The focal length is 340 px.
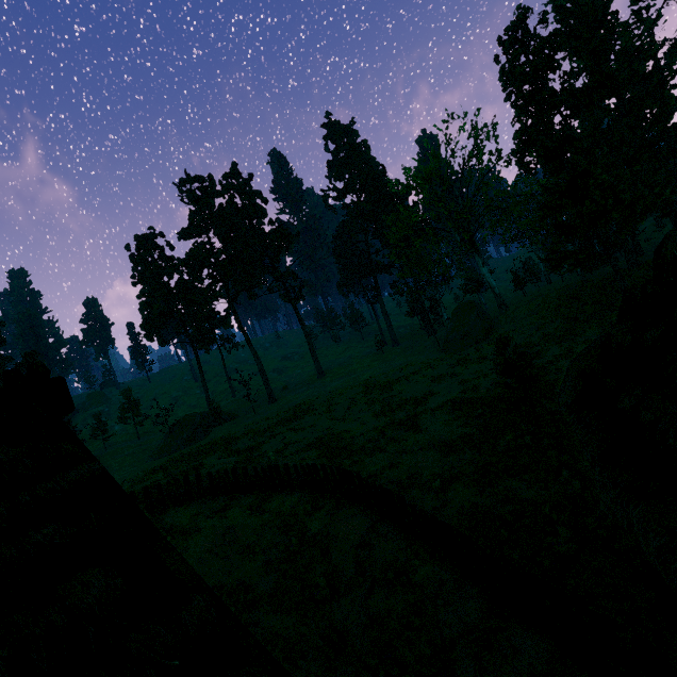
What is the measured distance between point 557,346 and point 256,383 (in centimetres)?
5732

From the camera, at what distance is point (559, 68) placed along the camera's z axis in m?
29.8

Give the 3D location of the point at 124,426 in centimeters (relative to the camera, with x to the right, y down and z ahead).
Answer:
(-4140, 1703, 6569)

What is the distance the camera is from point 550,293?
118 ft

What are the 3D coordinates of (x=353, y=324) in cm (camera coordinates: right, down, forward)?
(343, -308, 7482)

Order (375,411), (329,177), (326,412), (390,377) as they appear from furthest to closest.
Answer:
(329,177) → (390,377) → (326,412) → (375,411)

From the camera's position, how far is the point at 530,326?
108 feet

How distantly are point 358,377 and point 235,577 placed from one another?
105 ft

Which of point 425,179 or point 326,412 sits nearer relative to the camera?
point 326,412

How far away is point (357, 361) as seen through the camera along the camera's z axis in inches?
2321

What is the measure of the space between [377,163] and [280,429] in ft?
171

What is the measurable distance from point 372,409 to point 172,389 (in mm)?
67003

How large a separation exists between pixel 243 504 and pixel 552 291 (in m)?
36.4

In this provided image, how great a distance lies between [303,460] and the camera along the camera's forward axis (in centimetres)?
1836

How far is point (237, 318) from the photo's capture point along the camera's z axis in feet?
163

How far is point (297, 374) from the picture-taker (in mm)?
68535

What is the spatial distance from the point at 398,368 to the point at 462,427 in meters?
22.9

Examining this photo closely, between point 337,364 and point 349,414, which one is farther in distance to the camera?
point 337,364

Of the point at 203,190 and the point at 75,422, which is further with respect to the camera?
the point at 75,422

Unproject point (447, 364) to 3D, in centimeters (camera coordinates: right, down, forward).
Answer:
(1053, 254, 3284)

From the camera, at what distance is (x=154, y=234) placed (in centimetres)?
4995

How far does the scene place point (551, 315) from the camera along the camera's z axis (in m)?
31.6

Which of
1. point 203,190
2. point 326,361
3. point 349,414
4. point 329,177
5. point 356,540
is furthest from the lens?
point 326,361
